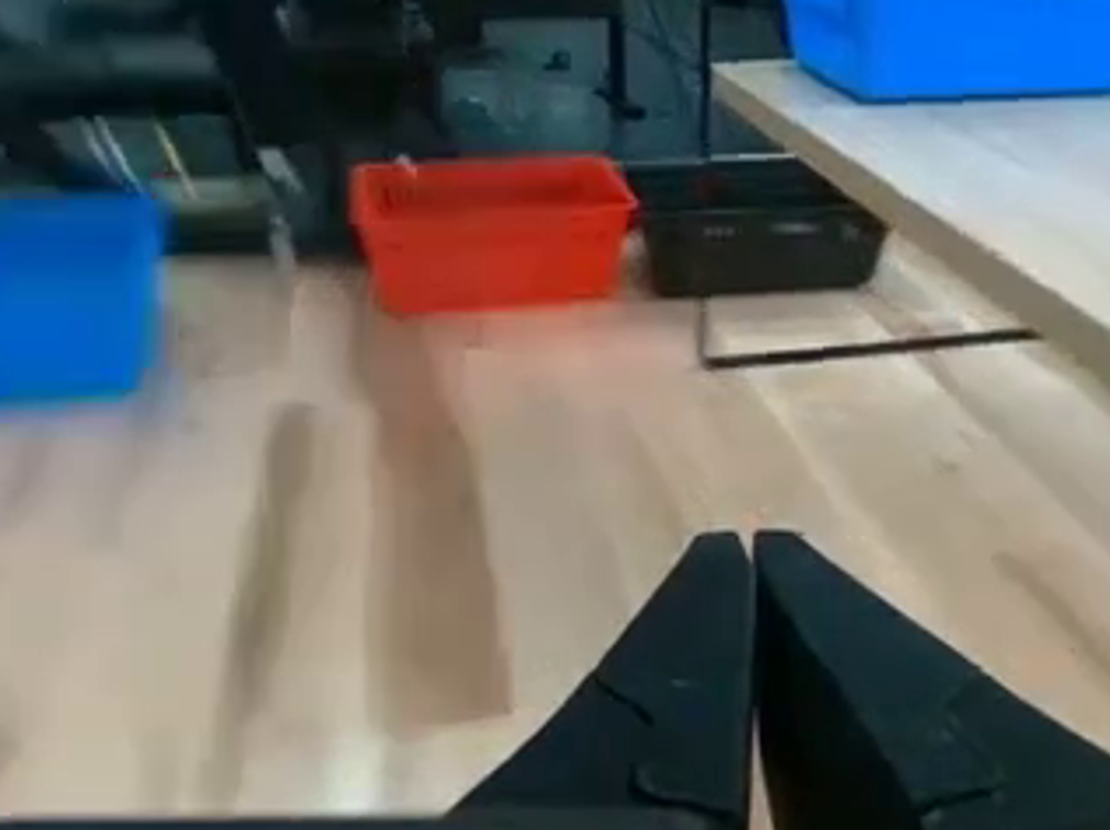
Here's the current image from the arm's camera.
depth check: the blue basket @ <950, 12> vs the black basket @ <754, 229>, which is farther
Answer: black basket
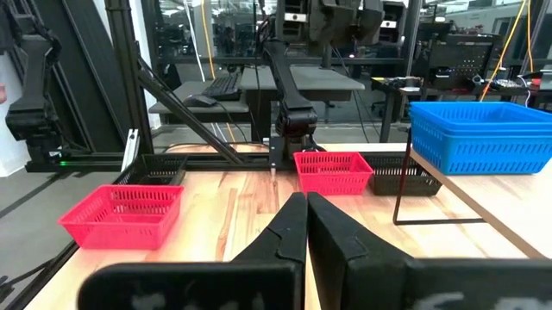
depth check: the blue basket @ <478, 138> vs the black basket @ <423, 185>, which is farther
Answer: black basket
